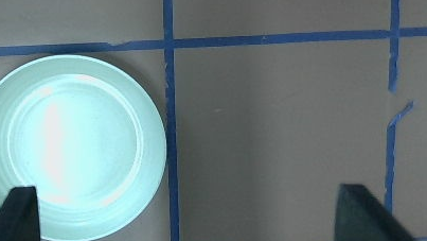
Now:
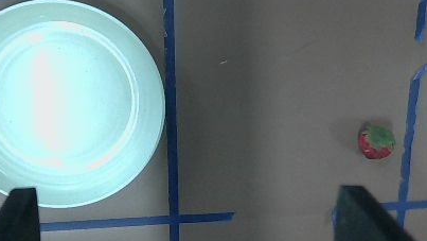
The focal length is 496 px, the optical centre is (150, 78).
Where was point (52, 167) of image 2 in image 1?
[64, 205]
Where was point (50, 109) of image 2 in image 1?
[63, 152]
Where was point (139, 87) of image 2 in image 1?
[143, 132]
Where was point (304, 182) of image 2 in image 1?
[294, 220]
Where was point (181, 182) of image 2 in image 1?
[181, 220]
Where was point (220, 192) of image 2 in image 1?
[218, 230]
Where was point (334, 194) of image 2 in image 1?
[322, 233]
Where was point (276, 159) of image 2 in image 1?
[267, 199]
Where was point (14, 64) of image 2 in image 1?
[33, 111]
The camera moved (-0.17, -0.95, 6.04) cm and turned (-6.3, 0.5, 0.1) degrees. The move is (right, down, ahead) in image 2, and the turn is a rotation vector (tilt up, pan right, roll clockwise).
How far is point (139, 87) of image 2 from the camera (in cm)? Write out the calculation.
Same point in image 1: (143, 132)
Lens distortion: small
With the camera's turn undone = (143, 132) rotated by (6.3, -0.5, -0.1) degrees = (139, 77)
Parallax in y = 77 - 87 = -10 px
Pixels from centre = 77 - 78 = -1 px
Depth = (focal length · move down - pixels from centre · move ahead) / parallax = (496 · (-0.95) - (-1) · 6.04) / (-10) = (-471.2 - (-6.04)) / (-10) = -465.16 / (-10) = 46.5 cm
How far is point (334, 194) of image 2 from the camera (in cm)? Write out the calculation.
Same point in image 1: (322, 233)
Lens distortion: small
With the camera's turn undone = (322, 233) rotated by (6.3, -0.5, -0.1) degrees = (313, 174)
Parallax in x = 313 - 334 = -21 px
Pixels from centre = 313 - 150 = 163 px
Depth = (focal length · move right - pixels from centre · move ahead) / parallax = (496 · (-0.17) - 163 · 6.04) / (-21) = (-84.32 - 984.52) / (-21) = -1068.84 / (-21) = 50.9 cm
